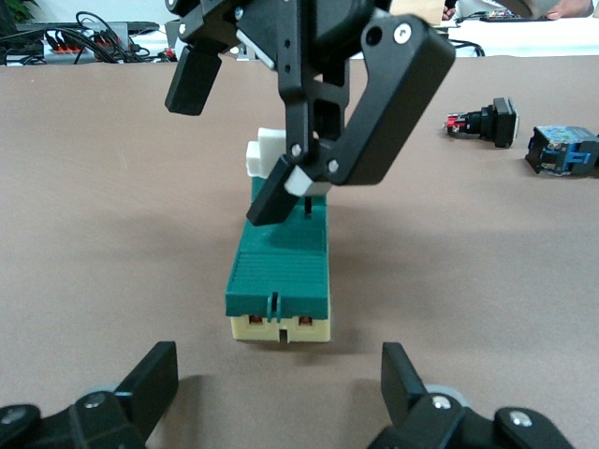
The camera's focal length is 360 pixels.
| point [134, 320] distance from viewpoint | 7.0 inches. |
| farther from lens, point [416, 427] or point [32, 67] | Point [32, 67]. |
| camera depth of point [445, 84] | 20.7 inches. |
| point [151, 125] range from camera | 15.8 inches. |
| point [244, 187] camera depth | 11.2 inches. |
| point [509, 397] depth | 5.6 inches. |
| d(point [134, 320], point [151, 125]) | 11.3 inches. |
